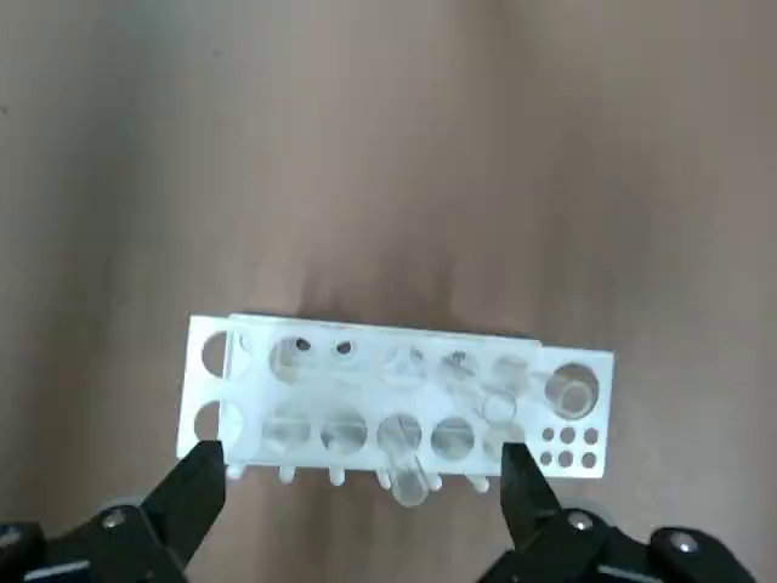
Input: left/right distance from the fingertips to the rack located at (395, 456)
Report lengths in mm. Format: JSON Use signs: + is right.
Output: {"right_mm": 9}
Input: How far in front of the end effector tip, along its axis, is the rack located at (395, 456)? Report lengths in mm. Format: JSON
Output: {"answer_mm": 80}
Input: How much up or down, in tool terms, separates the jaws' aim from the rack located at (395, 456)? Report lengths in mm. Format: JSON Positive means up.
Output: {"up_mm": -40}
